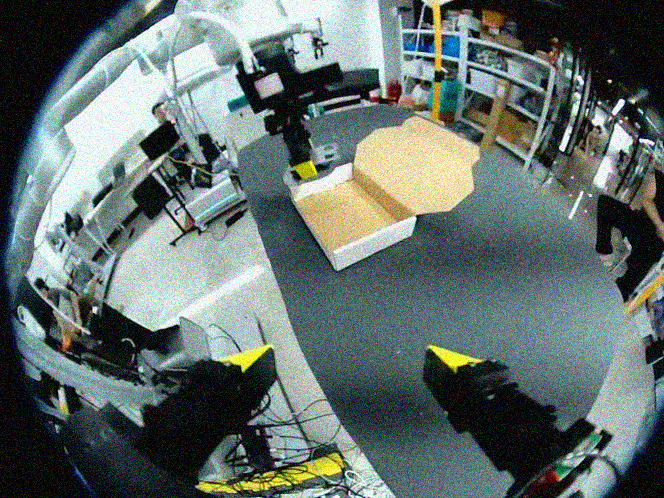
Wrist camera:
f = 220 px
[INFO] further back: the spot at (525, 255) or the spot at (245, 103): The spot at (245, 103)
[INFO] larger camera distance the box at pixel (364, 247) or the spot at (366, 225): The spot at (366, 225)
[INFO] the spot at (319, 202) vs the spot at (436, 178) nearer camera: The spot at (436, 178)
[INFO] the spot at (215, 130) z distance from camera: 213 centimeters
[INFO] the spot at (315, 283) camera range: 32 centimeters
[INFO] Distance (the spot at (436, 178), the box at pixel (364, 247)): 17 centimeters
